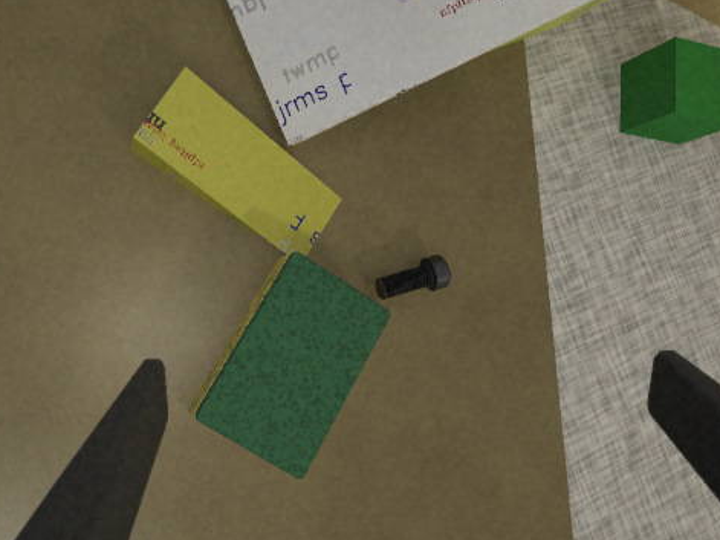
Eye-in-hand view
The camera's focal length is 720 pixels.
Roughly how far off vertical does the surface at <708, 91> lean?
about 90 degrees
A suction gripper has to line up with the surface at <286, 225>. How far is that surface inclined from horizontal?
about 14 degrees
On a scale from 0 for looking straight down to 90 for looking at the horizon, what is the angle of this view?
about 21 degrees
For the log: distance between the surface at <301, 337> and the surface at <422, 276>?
about 0.079 m
